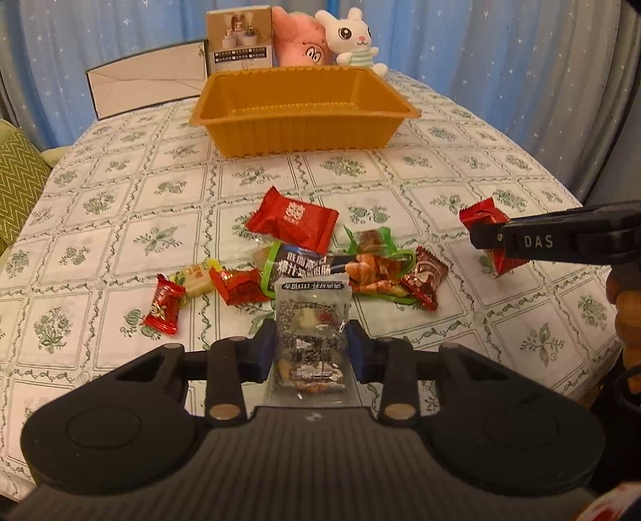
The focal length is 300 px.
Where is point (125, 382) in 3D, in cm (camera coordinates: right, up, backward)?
(-5.0, -3.4, -6.3)

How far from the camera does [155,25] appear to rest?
24.90 inches

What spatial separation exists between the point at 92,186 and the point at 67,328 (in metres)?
0.23

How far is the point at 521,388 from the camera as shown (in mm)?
58

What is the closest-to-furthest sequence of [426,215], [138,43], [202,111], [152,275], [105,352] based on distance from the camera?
1. [105,352]
2. [152,275]
3. [426,215]
4. [202,111]
5. [138,43]

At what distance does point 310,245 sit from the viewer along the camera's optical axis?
24.3cm

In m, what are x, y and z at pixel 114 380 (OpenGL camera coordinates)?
(-0.054, -0.035, -0.063)

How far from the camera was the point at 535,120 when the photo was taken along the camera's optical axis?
85.6 cm

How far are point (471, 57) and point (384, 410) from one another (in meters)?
1.06

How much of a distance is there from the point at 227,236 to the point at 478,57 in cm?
97.3

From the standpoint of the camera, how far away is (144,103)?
0.51m

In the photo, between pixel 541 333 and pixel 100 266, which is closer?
pixel 541 333

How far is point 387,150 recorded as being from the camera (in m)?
0.38

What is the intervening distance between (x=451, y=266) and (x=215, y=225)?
217 mm

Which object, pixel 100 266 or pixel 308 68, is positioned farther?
pixel 308 68

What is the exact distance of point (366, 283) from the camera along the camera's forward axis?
20.9cm

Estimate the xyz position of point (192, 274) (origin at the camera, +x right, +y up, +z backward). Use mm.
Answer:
(-92, -16, -216)

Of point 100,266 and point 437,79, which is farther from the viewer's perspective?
point 437,79

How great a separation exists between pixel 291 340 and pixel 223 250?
5.25 inches

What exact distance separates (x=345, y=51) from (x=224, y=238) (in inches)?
20.66

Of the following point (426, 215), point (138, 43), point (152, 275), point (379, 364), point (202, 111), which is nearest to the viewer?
point (379, 364)

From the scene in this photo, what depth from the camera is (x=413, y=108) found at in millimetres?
335

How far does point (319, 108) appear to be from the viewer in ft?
1.52
